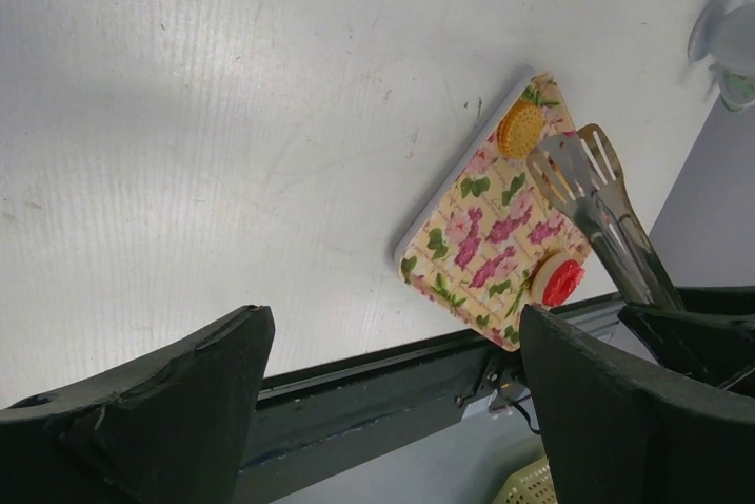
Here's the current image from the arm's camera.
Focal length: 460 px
Input: Is the flowered tray at (x=488, y=231) less than 200 millimetres from the gripper's fingertips? (Y/N)
Output: N
